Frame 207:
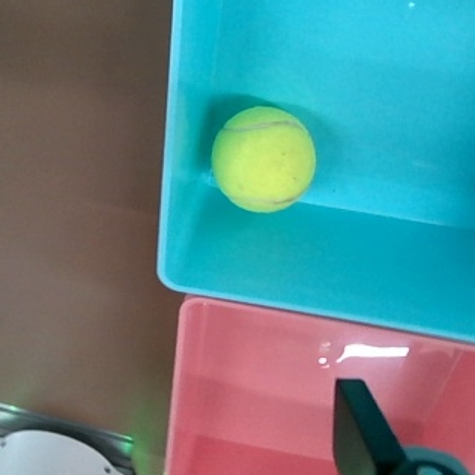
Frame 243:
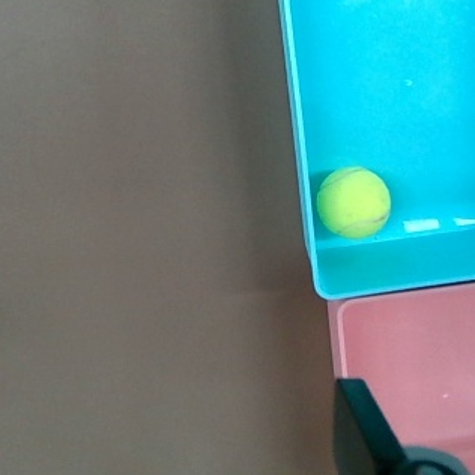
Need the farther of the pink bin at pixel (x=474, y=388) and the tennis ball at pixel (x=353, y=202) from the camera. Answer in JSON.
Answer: {"estimate": "pink bin"}
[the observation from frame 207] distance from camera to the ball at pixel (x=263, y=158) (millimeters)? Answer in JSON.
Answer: {"estimate_mm": 343}
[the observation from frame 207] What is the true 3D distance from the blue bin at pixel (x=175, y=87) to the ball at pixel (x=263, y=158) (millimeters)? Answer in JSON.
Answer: {"estimate_mm": 85}
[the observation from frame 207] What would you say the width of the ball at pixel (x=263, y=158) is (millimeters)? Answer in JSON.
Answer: {"estimate_mm": 64}
